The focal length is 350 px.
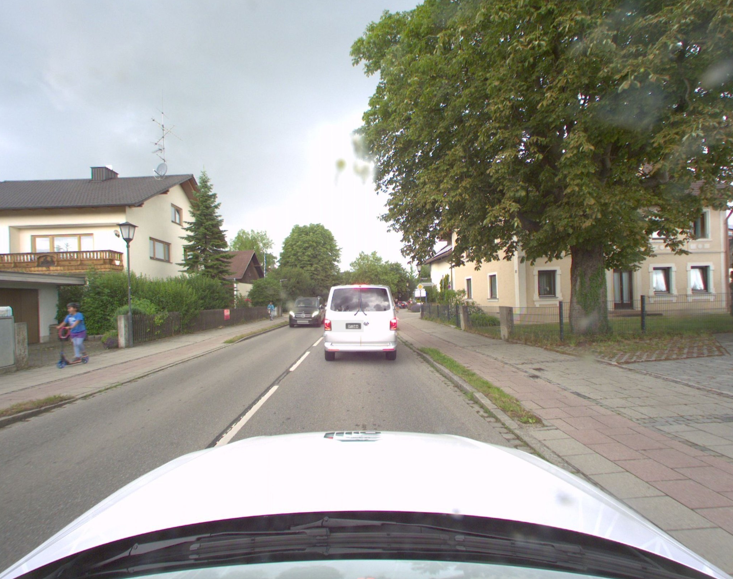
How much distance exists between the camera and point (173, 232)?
2318 cm

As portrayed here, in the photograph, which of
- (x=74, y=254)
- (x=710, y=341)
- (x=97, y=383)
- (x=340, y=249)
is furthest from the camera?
(x=340, y=249)

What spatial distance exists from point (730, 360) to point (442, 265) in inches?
1697

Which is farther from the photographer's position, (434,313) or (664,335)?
(434,313)

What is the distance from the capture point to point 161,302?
49.6 feet

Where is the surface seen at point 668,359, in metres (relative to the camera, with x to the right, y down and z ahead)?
(5.75, 1.33, 6.98)

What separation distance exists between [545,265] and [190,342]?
55.3 feet

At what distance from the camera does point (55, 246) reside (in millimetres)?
19027

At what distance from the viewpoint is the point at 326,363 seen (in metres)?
8.53

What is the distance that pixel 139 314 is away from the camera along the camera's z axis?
12290 mm

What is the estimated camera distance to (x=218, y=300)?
20.4m

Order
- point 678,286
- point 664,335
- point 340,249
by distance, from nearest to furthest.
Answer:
point 664,335 → point 678,286 → point 340,249

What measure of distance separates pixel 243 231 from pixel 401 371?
5036 centimetres

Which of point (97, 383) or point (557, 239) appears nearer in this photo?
point (97, 383)

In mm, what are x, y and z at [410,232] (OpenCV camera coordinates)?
(1312, -1746, 10987)

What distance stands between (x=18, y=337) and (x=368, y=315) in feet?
26.8

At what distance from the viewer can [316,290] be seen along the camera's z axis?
5504 centimetres

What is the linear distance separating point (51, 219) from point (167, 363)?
52.9ft

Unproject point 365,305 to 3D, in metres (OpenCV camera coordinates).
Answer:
(-0.05, 0.40, 8.50)

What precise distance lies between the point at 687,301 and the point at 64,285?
30.2 m

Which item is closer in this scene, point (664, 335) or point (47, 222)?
point (664, 335)

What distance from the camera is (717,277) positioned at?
19.0 m

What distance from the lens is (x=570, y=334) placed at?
975cm
